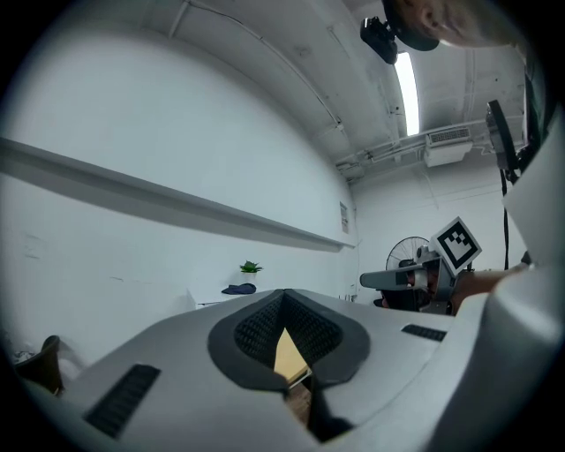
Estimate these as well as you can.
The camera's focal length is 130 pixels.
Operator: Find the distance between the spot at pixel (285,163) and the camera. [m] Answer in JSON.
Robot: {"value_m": 1.28}
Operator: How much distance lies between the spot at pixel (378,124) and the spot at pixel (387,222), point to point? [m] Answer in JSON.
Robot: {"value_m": 1.88}
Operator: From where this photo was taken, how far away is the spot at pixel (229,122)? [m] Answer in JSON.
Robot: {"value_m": 0.86}
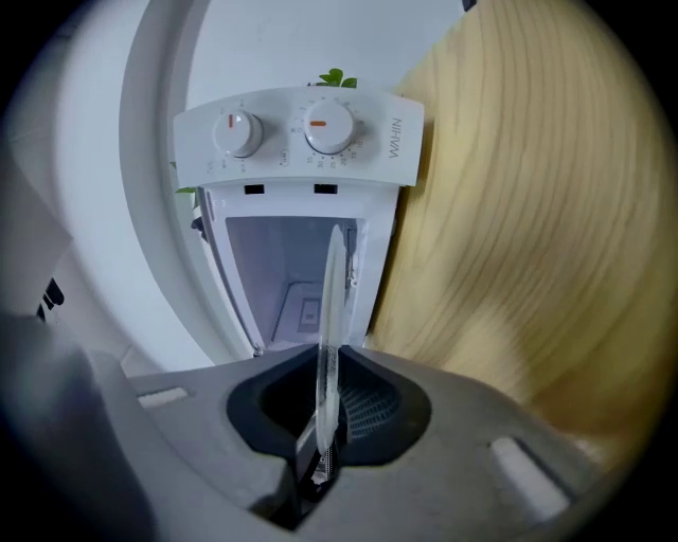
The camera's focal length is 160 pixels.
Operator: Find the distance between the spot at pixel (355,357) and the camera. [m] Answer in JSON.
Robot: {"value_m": 0.09}
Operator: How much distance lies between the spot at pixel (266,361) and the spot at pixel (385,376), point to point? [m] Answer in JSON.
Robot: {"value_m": 0.06}
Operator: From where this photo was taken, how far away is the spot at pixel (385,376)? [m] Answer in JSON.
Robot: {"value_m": 0.07}
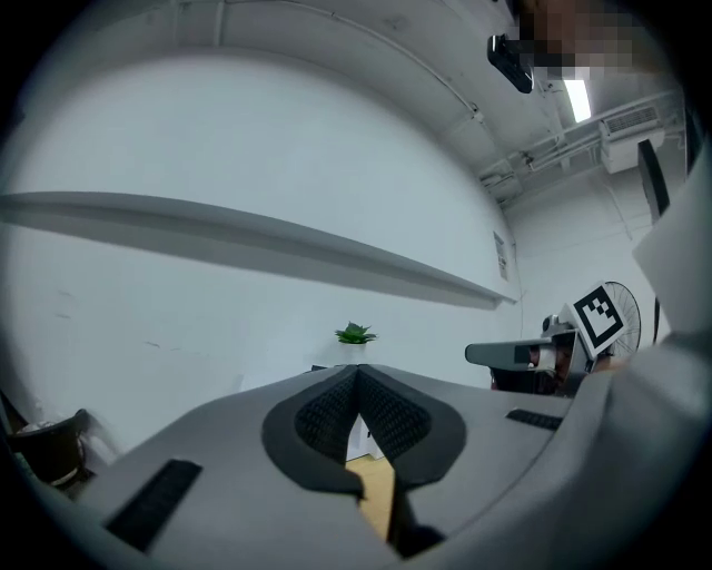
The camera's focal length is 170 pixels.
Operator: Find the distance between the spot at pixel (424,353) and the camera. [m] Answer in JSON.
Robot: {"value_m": 0.92}
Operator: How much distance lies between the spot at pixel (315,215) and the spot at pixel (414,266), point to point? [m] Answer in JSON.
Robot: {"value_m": 0.56}
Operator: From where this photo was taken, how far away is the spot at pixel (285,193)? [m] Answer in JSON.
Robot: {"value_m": 0.54}
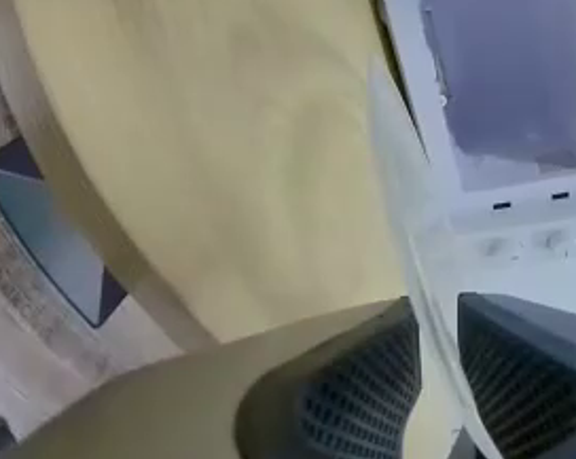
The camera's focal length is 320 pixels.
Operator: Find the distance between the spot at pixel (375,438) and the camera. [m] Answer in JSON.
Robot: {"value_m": 0.10}
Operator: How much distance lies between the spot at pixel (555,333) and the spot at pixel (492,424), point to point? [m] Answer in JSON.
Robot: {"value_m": 0.05}
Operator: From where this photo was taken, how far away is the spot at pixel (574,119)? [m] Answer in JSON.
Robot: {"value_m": 0.27}
